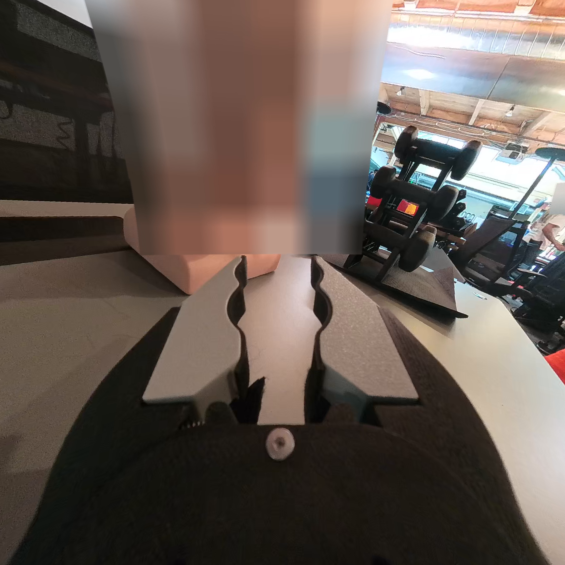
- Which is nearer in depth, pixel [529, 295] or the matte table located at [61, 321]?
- The matte table located at [61, 321].
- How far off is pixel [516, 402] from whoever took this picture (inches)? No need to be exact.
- 11 in.
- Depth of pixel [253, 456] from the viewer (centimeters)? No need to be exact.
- 5 cm.
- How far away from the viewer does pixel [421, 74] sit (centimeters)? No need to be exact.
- 344 cm.
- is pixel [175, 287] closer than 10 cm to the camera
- No.
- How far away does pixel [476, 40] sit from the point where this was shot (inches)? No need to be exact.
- 106 in.
